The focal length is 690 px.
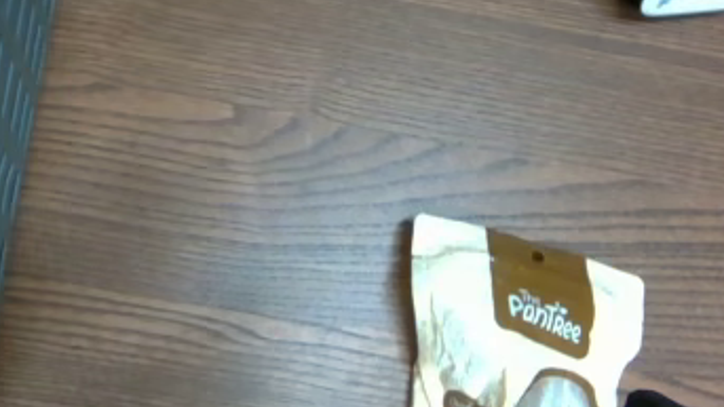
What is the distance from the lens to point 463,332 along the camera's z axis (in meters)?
0.377

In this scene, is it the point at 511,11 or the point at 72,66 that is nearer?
the point at 72,66

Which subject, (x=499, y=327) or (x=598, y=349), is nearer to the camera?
(x=499, y=327)

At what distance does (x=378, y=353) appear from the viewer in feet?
1.328

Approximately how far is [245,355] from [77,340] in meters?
0.095

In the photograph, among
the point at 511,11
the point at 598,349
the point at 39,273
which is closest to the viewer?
the point at 39,273

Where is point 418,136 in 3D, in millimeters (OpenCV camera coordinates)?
(34, -42, 431)

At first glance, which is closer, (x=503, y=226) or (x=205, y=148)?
(x=205, y=148)

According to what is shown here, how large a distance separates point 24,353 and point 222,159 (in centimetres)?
15.6

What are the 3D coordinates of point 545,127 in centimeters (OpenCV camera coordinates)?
(11.4, -4.9, 45.0)

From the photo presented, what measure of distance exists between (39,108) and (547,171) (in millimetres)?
313

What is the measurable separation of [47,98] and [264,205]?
0.472 ft

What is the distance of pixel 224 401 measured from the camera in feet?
1.251

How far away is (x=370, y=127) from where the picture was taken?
0.425 m

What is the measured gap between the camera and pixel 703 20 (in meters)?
0.487

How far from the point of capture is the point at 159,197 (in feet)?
1.279

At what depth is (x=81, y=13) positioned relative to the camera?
395 millimetres

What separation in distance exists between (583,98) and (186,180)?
0.848 ft

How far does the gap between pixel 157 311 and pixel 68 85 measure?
0.144m

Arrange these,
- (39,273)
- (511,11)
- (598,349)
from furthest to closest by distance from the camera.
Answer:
(511,11), (598,349), (39,273)

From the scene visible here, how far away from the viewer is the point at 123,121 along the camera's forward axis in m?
0.392

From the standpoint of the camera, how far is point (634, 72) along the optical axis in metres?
0.470

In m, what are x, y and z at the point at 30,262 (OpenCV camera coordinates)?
(-0.187, 0.034, 0.368)
